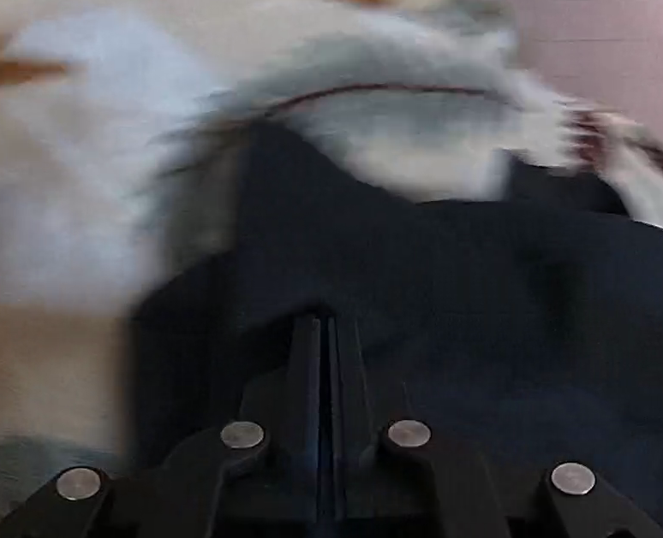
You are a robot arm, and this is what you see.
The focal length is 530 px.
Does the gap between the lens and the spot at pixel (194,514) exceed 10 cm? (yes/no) No
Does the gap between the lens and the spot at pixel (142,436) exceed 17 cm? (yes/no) No
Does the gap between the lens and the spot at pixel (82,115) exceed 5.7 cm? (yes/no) Yes
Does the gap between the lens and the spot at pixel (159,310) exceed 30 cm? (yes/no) No
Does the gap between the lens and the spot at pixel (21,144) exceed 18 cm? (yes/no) No
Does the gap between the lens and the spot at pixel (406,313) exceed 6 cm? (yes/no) Yes
